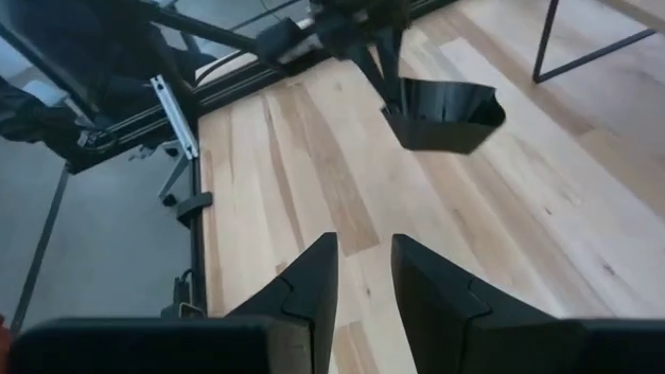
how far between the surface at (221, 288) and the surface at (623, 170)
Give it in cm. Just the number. 48.9
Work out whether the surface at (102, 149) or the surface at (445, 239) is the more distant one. surface at (102, 149)
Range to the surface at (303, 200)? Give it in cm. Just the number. 48.5
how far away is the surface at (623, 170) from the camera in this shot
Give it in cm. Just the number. 37.2
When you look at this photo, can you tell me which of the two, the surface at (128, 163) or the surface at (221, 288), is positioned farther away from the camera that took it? surface at (128, 163)
